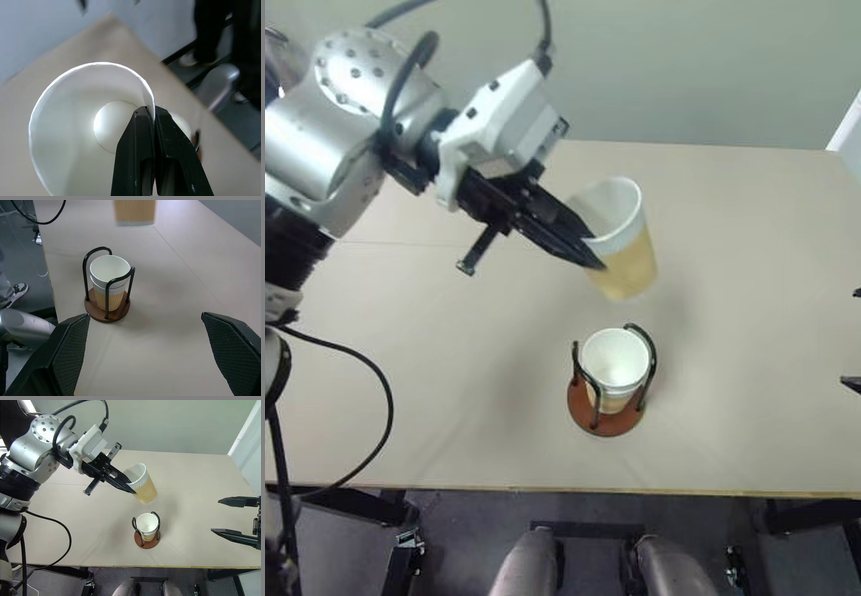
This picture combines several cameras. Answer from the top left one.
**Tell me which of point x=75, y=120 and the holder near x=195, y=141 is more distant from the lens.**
The holder near x=195, y=141

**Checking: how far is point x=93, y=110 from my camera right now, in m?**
0.138 m

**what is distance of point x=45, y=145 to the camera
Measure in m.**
0.088 m

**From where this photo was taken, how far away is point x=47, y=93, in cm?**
8.4 cm

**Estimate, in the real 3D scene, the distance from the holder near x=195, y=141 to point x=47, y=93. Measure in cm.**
28.9 cm

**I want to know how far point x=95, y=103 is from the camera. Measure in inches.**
5.3 in

